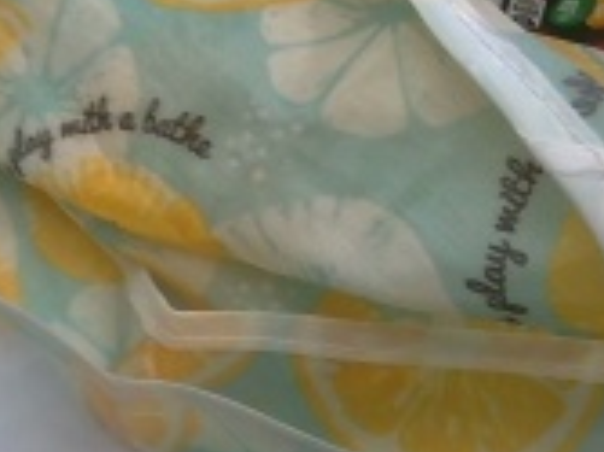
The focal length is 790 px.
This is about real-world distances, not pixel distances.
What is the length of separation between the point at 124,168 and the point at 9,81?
0.099 feet

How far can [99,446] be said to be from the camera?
139 mm

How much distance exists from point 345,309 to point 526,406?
0.04 m

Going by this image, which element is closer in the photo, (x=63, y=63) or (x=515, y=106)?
(x=515, y=106)

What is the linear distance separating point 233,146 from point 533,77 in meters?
0.04

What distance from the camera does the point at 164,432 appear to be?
127 millimetres

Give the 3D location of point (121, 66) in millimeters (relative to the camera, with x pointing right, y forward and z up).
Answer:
(-30, 132, 26)

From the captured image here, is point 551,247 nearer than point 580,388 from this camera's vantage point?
Yes

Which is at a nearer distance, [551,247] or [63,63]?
[551,247]

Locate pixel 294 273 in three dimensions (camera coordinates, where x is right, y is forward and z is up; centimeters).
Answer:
(-0.1, 12.3, -0.8)

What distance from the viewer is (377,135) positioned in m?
0.12

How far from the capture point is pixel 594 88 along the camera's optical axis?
0.11 m

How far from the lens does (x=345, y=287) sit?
121mm

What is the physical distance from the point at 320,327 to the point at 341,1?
52 millimetres

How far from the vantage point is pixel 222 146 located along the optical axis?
12.5cm

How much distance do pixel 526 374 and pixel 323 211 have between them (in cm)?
4.8

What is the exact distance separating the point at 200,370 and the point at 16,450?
1.57 inches

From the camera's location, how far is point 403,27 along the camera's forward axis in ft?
0.40

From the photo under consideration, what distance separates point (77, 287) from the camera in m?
0.15

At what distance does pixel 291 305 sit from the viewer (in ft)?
0.43

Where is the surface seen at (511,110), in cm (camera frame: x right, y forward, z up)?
(2.7, 10.7, 1.5)
